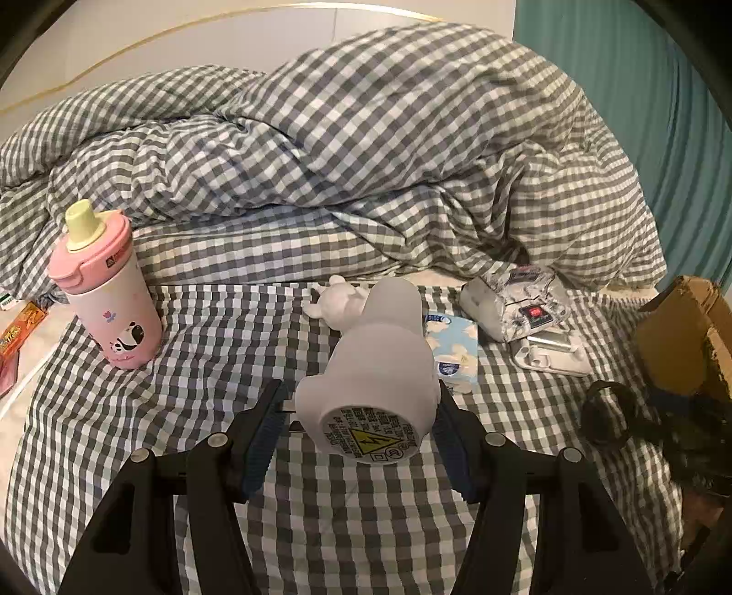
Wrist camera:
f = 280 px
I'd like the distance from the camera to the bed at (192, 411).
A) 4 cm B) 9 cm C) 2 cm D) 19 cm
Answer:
D
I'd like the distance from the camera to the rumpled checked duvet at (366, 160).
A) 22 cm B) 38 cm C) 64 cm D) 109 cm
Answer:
A
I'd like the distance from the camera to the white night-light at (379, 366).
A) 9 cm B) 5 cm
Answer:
A
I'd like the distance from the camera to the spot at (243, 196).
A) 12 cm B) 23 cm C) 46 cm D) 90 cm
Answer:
B
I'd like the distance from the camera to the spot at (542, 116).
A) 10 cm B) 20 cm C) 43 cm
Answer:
B
